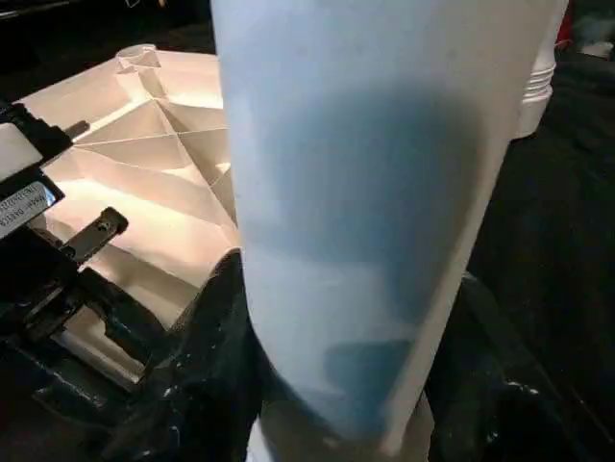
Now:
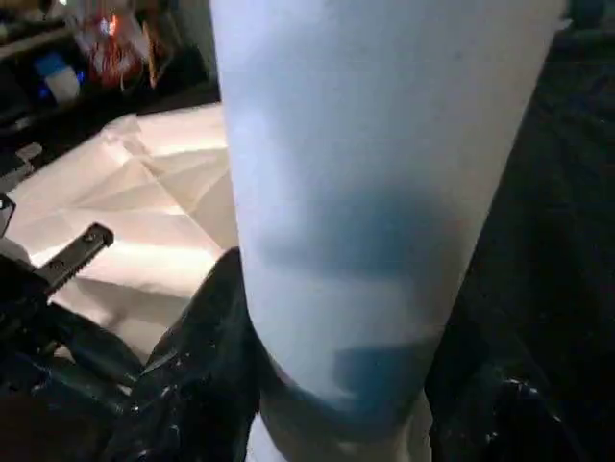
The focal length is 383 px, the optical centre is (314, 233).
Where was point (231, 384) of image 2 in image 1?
on the gripper
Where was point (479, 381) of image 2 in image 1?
on the gripper
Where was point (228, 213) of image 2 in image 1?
hidden
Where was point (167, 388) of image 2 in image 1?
on the gripper
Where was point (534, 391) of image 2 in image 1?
on the gripper
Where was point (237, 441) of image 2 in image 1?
on the gripper
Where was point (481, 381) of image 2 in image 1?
on the gripper
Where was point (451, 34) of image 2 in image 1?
out of view
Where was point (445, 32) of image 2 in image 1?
out of view
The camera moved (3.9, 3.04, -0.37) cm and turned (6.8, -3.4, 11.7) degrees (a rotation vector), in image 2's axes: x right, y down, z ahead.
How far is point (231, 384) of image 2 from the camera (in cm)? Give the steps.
Match in image 1: it moves with the camera, so can't triangulate
Depth by eye ≈ 6.4 cm
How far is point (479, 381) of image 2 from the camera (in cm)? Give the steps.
Match in image 1: it moves with the camera, so can't triangulate
Depth by eye ≈ 6.4 cm
